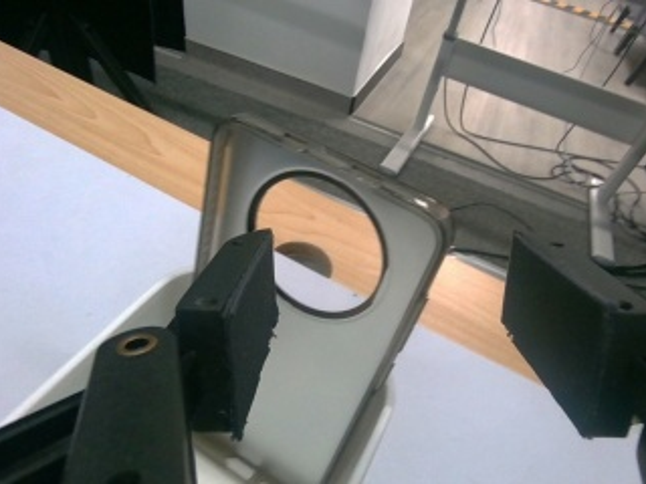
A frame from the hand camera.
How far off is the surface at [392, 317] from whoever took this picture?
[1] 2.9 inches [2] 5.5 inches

2

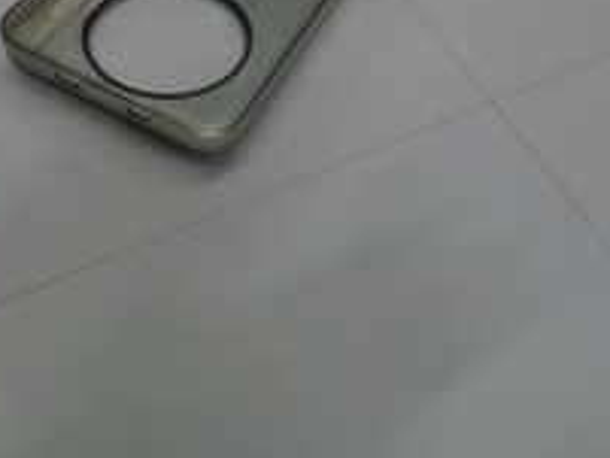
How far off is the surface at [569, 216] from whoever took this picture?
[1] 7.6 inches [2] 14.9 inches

1

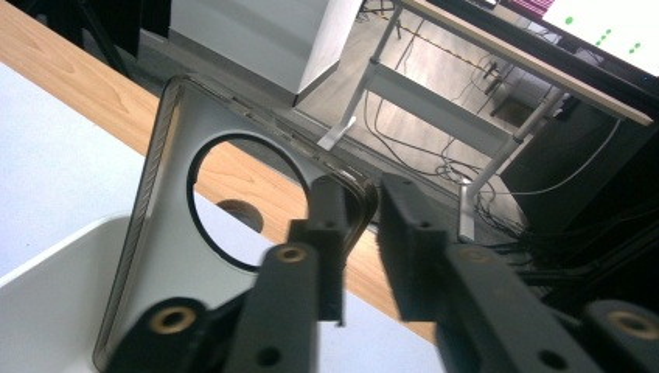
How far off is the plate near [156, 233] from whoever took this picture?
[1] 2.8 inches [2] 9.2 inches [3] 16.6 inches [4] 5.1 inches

4

